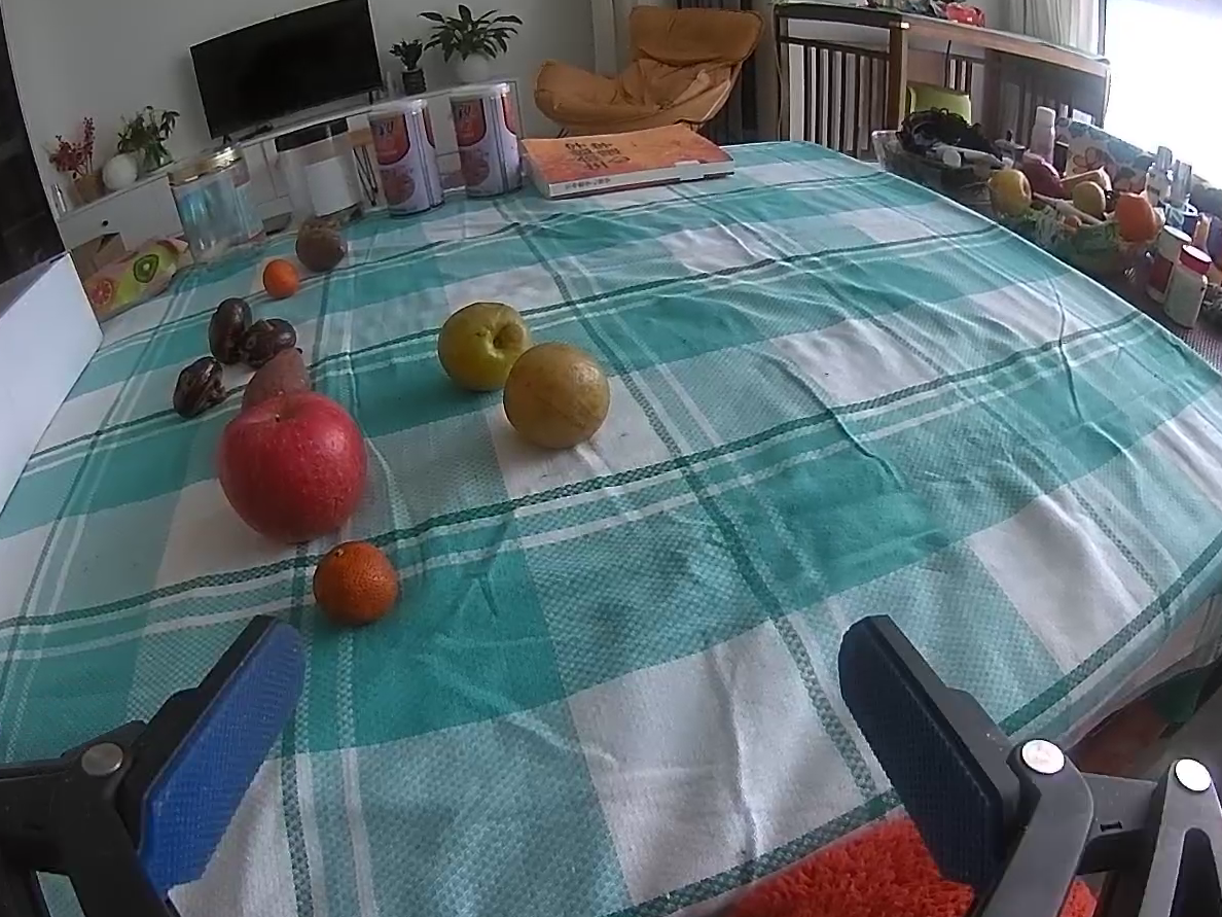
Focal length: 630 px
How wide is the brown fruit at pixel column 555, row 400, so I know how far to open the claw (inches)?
1.9 in

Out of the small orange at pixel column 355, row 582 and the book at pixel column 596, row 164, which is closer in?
The small orange

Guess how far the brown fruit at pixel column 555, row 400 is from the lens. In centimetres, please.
27.7 cm

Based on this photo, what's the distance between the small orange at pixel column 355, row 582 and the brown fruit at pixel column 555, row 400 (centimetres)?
11.6 cm

